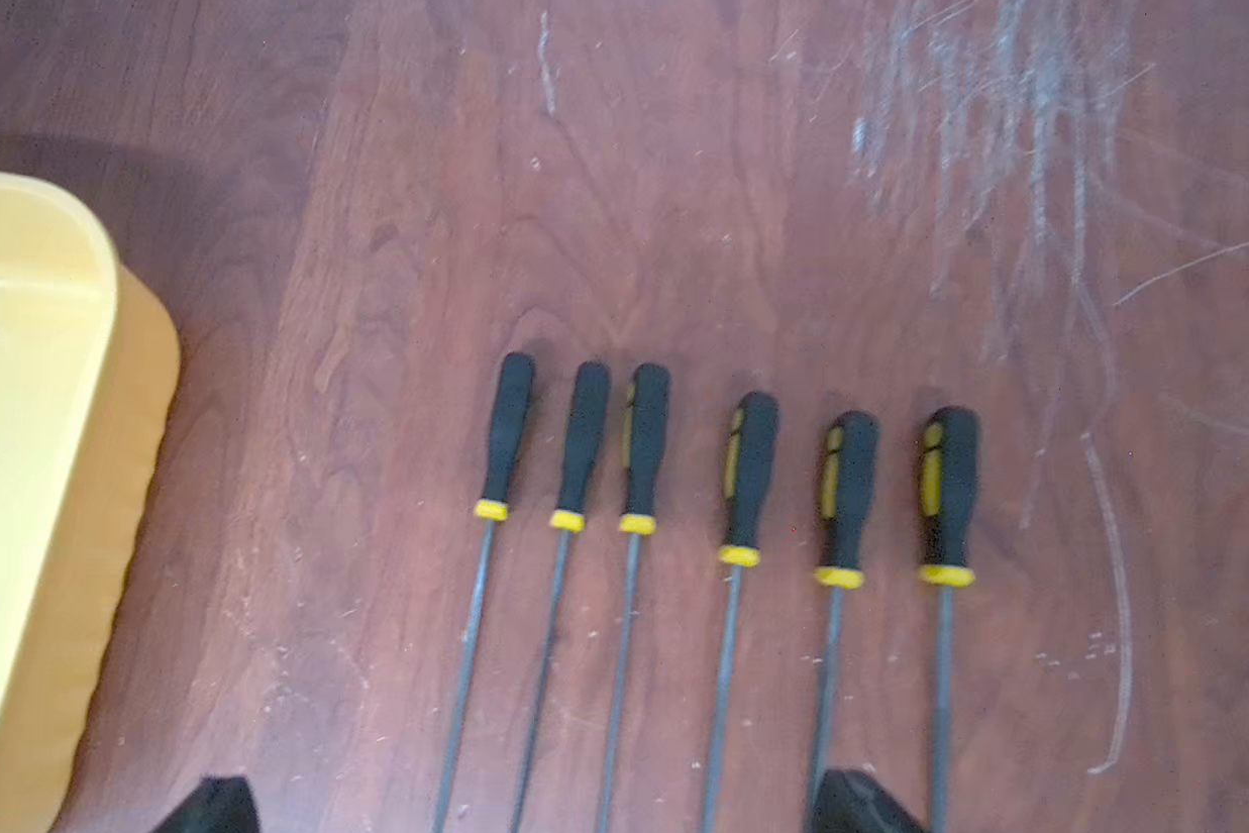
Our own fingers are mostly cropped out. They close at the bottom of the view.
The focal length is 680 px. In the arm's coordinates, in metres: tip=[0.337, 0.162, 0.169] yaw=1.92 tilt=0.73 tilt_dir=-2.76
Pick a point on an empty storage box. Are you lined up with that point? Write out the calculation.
Empty storage box: pixel (136, 466)
Where the gripper would land if lowered vertically: (554, 700)
Gap right in the image ≈ -0.154 m
Gap up in the image ≈ 0.077 m
Image right, in the arm's axes = (cos(yaw), sin(yaw)) = (cos(1.92), sin(1.92)) = (-0.342, 0.940)
Image up, in the arm's axes = (-sin(yaw), cos(yaw)) = (-0.940, -0.342)
Move = gap right × image right + gap up × image up = -0.154 × (-0.342, 0.940) + 0.077 × (-0.940, -0.342) = (-0.020, -0.171) m
Target = tip + move = (0.337, 0.162) + (-0.020, -0.171) = (0.317, -0.009) m
Length of the move = √((-0.020)² + (-0.171)²) = 0.172 m
Lined up (within 0.02 m)? 0.172 ≥ 0.02, so no
